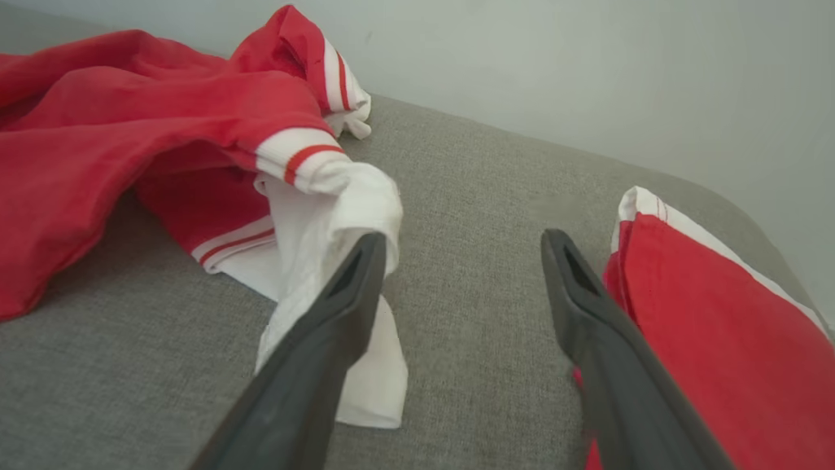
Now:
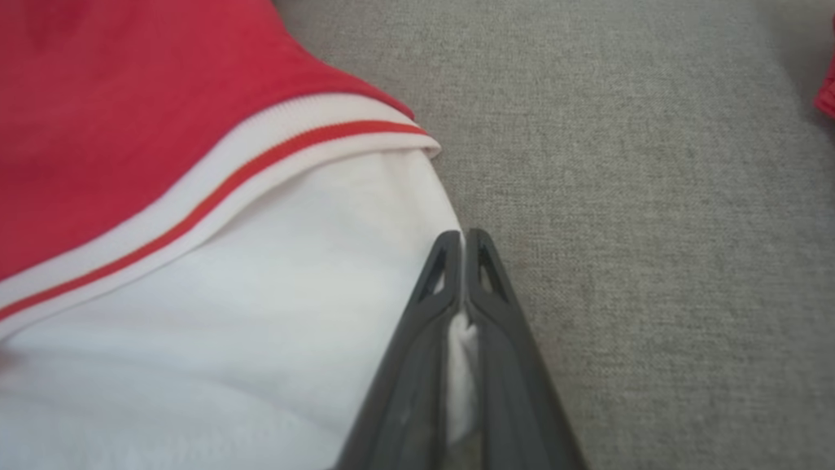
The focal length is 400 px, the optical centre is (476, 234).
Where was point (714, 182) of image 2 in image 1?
[478, 431]
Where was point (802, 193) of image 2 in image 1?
[539, 452]
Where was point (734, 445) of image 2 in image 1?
out of view
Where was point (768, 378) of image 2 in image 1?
out of view
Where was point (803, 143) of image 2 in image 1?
[557, 404]
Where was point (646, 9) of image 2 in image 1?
[493, 248]
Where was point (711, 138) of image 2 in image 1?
[491, 388]
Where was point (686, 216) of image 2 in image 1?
[445, 461]
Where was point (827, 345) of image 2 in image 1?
out of view
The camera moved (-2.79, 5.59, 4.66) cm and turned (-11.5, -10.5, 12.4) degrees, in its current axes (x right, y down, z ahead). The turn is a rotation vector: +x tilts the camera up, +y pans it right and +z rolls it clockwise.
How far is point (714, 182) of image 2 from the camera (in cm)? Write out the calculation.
Same point in image 1: (478, 431)
Lens distortion: small
With the camera's turn undone = (478, 431) rotated by (11.5, 10.5, -12.4) degrees = (581, 331)
Disparity in y = 331 - 182 = 149 px
Pixels from centre = 331 - 234 = 97 px
Depth = (focal length * move down - pixels from centre * move ahead) / disparity = (400 * 5.59 - 97 * 4.66) / 149 = (2236 - 452.02) / 149 = 1783.98 / 149 = 12.0 cm
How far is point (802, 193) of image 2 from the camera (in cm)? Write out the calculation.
Same point in image 1: (539, 452)
Lens distortion: small
With the camera's turn undone = (539, 452) rotated by (11.5, 10.5, -12.4) degrees = (645, 341)
Disparity in x = 645 - 802 = -157 px
Pixels from centre = 645 - 476 = 169 px
Depth = (focal length * move right - pixels from centre * move ahead) / disparity = (400 * (-2.79) - 169 * 4.66) / (-157) = (-1116 - 787.54) / (-157) = -1903.54 / (-157) = 12.1 cm
